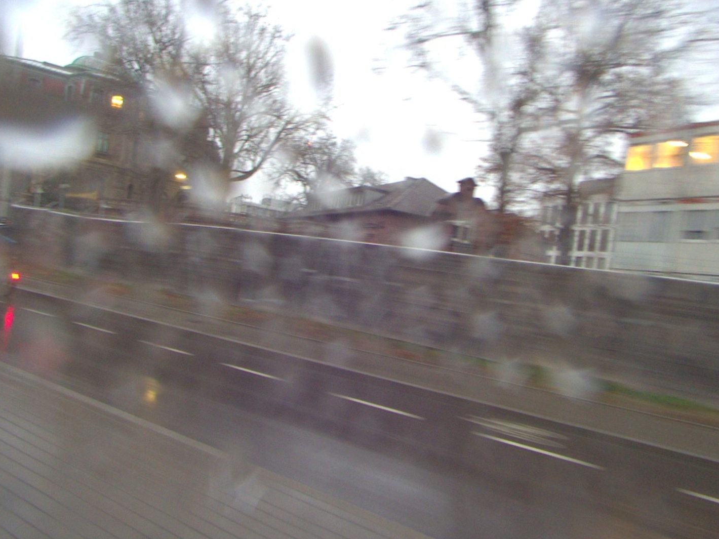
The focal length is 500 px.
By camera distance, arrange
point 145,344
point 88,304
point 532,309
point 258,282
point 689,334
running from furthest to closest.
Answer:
1. point 258,282
2. point 88,304
3. point 532,309
4. point 689,334
5. point 145,344

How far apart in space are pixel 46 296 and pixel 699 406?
48.0ft

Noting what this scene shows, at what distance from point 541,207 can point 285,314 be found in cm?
2360

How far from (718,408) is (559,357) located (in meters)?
2.58

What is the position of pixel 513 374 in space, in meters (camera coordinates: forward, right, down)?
(9.51, 2.92, 1.92)

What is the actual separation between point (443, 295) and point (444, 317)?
0.45 metres

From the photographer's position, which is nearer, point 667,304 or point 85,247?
point 667,304

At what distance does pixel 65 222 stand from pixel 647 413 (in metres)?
18.9

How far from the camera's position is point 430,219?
40.7m

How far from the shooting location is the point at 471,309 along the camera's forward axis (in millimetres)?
10707

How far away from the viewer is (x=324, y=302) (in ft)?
41.1

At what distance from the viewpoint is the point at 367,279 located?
1204 centimetres

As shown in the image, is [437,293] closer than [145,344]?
No

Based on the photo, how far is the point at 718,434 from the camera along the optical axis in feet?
23.4

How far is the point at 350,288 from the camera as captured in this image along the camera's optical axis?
12222 millimetres

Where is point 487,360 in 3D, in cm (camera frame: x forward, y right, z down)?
(1046, 267, 183)

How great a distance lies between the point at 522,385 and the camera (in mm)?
8615

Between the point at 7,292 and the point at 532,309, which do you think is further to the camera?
the point at 7,292

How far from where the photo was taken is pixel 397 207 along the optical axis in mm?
39118

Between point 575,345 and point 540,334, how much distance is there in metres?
0.68

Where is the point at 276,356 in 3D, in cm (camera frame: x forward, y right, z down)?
(899, -152, 152)

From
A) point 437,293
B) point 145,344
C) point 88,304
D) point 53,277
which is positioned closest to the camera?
point 145,344

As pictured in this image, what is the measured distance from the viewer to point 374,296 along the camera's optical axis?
38.9 feet
